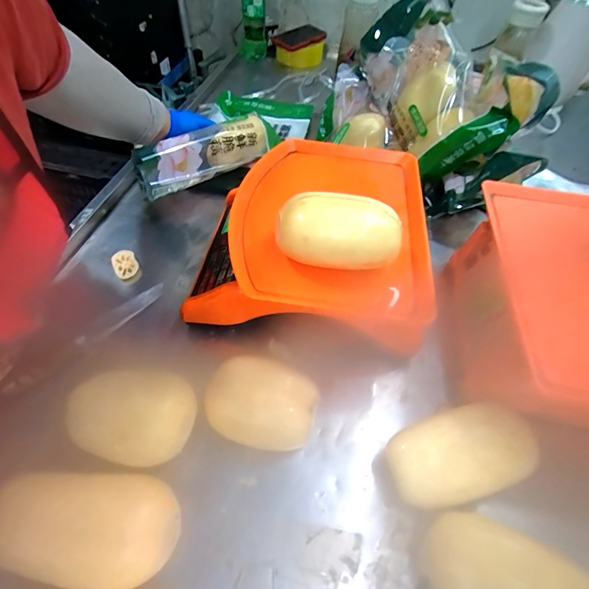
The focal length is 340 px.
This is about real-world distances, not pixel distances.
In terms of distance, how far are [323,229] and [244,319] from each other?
151 mm

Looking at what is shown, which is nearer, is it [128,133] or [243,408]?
[243,408]

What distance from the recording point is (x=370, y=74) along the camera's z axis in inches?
23.63

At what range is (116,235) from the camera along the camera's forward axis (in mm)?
524

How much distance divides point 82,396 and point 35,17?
0.317m

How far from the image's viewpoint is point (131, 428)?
30.0cm

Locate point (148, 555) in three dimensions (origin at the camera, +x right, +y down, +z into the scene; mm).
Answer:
(-115, 205, 267)

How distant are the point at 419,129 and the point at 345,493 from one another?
52.9 centimetres

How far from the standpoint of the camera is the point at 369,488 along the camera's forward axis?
34.2 centimetres

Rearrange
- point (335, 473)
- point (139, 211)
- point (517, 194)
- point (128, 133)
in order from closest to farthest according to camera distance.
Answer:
point (335, 473), point (517, 194), point (128, 133), point (139, 211)

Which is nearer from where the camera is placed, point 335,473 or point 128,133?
point 335,473

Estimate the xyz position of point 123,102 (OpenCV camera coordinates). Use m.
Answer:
(-0.232, -0.261, 0.463)

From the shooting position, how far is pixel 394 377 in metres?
0.403

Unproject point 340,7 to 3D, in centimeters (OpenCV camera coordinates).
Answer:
(12.8, -79.2, 94.0)

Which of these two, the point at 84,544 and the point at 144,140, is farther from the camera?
the point at 144,140

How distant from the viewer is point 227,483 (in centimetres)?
34.0

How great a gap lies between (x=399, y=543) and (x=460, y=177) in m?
0.500

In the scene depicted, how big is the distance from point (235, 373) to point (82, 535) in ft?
0.548

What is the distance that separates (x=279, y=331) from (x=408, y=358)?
161mm

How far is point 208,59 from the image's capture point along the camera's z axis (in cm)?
100.8

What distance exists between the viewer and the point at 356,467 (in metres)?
0.351

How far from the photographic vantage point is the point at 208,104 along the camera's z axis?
2.463 feet

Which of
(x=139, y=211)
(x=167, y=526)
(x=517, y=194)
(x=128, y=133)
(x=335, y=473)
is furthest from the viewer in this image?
(x=139, y=211)
